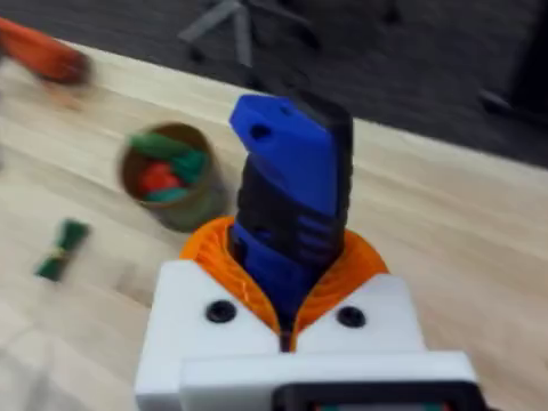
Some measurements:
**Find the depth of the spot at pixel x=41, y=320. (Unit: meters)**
0.599 meters.

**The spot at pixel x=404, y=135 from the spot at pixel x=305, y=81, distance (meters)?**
1.412 meters.

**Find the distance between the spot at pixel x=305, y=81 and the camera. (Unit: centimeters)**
198.7 centimeters.

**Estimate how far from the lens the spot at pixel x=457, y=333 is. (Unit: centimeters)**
50.6 centimeters.

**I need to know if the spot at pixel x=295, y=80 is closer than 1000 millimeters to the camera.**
Nope.

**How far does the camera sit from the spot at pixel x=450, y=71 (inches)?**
74.6 inches.

